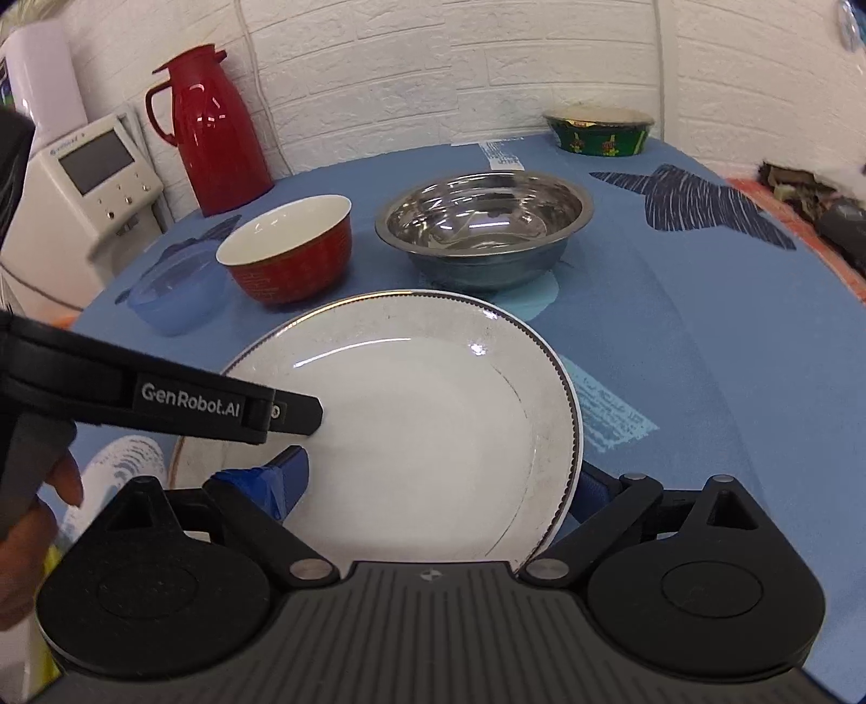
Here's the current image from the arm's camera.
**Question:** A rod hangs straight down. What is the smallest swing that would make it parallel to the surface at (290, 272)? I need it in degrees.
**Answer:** 14°.

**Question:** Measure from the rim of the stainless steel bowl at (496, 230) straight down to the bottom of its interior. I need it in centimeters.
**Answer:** 3.3 centimetres.

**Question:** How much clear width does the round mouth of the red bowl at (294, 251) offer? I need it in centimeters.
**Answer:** 9.8 centimetres.

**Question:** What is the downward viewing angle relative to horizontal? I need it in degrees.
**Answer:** 41°.

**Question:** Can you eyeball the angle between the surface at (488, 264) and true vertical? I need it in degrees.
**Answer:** 25°.

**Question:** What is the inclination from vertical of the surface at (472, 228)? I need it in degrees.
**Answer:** 48°.

